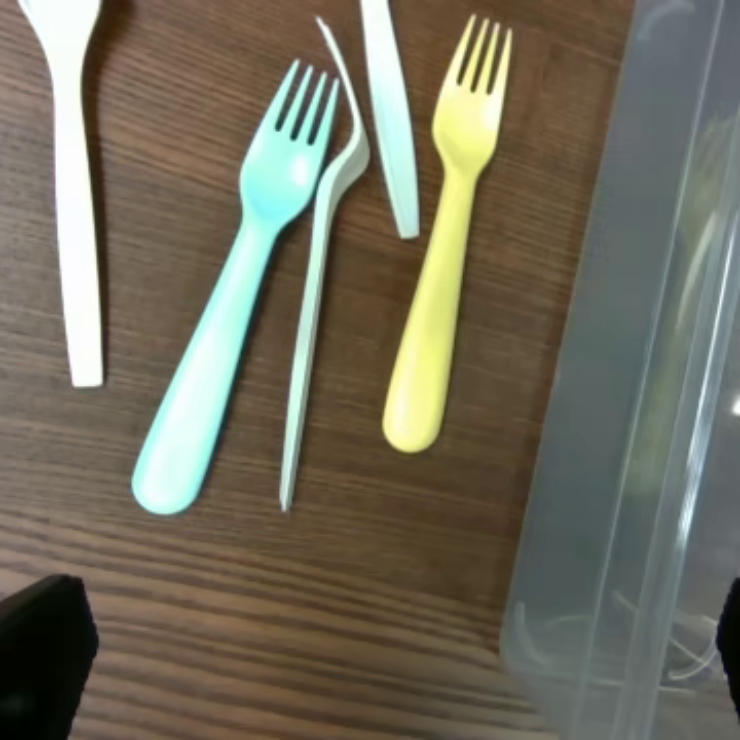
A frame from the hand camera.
<question>Quick one: lateral offset from the jaws to the white utensil handle @ 75,208? Roughly is fine.</question>
<answer>Should be 0.11 m to the left.</answer>
<question>Could you tell me the side and height adjustment to line the gripper up with the teal fork @ 284,155? Roughly is fine.</question>
<answer>Adjust 0.04 m to the left and 0.04 m up.</answer>
<question>need to line up on the yellow fork @ 467,120, how much each way
Roughly is fine.</question>
<answer>The offset is 0.02 m to the right and 0.05 m up.</answer>
<question>Estimate the distance from the camera to the yellow fork @ 467,120. Roughly is fine.</question>
<answer>Roughly 0.25 m from the viewpoint.</answer>
